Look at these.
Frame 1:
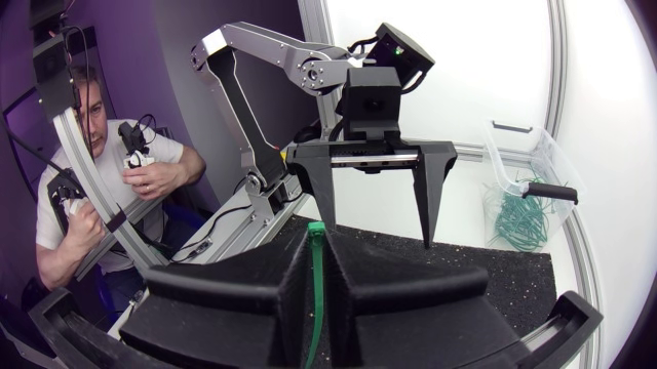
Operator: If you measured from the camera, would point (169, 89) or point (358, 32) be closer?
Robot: point (358, 32)
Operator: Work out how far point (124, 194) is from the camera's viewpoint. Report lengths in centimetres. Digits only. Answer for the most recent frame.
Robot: 54.1
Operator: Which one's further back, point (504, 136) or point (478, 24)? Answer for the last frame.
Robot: point (504, 136)
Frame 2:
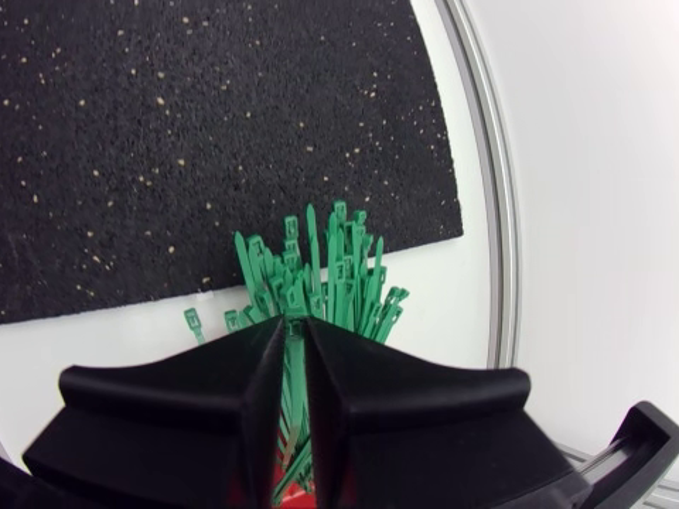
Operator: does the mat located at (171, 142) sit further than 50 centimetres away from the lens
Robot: no
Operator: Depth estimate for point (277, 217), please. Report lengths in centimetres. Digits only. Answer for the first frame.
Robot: 49.4
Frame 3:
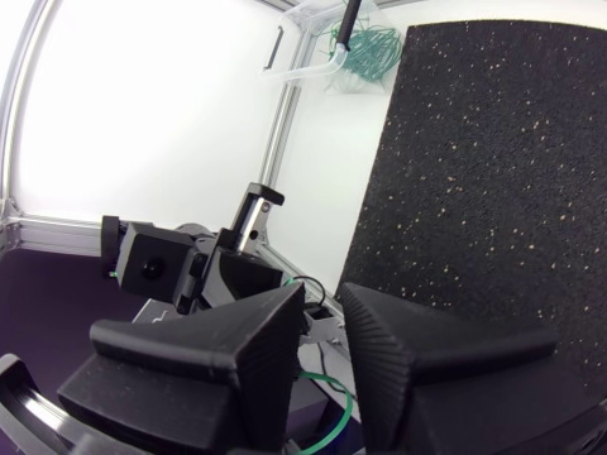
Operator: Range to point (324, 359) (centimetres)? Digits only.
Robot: 60.6
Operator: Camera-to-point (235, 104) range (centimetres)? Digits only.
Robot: 71.0
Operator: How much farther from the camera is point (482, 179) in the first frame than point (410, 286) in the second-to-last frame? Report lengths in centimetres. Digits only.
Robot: 15.3
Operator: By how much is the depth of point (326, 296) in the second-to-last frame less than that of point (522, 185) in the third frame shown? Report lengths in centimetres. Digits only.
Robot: 9.2
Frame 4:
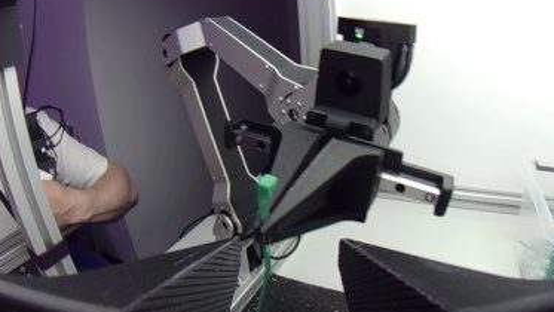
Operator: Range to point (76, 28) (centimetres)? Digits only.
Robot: 121.6
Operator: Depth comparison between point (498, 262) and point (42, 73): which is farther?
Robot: point (42, 73)
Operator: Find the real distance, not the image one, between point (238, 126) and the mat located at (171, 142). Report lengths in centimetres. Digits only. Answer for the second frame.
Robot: 5.9
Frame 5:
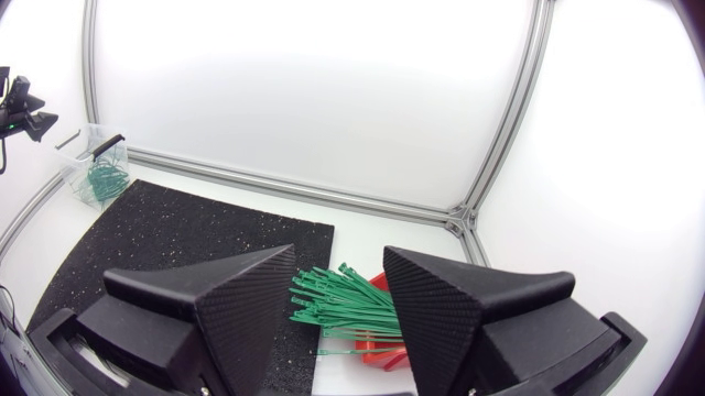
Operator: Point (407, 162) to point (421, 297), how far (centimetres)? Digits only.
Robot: 57.2
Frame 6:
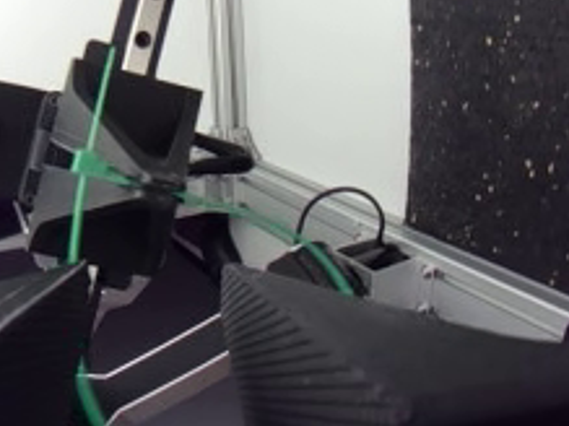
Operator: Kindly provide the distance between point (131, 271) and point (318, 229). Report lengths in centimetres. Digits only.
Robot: 50.1
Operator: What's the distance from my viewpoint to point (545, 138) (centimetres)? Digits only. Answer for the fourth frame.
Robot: 58.2
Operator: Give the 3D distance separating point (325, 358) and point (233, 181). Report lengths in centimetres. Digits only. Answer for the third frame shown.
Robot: 52.5
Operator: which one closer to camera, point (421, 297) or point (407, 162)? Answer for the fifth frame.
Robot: point (421, 297)
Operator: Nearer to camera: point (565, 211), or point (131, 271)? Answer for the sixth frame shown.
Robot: point (131, 271)
